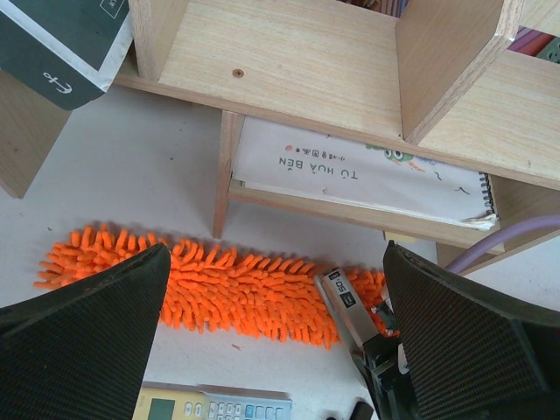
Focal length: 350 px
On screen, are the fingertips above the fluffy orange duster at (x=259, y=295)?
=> Yes.
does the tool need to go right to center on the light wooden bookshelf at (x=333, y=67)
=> Yes.
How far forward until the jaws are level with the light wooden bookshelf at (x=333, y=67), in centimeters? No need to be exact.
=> Moving straight along its axis, the tool tip reaches the level of the light wooden bookshelf at (x=333, y=67) after 17 cm.
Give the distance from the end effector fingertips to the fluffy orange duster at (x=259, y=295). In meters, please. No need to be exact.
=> Straight-line range from the fingertips to the fluffy orange duster at (x=259, y=295): 0.26 m.
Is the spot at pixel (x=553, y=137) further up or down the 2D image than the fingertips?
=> In the 2D image, the spot at pixel (x=553, y=137) appears further up.
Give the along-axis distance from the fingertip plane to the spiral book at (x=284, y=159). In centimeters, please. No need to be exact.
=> Depth-wise, along the approach, the spiral book at (x=284, y=159) lies in front of the fingers by 19 cm.
